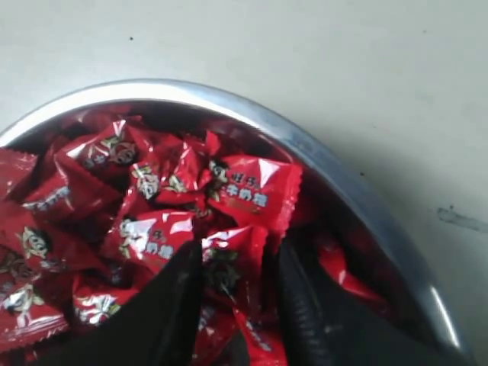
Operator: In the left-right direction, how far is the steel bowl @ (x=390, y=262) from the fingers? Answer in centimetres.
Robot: 3.9 cm to the right, approximately.
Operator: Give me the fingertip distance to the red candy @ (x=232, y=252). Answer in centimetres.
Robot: Around 0.5 cm to the red candy @ (x=232, y=252).
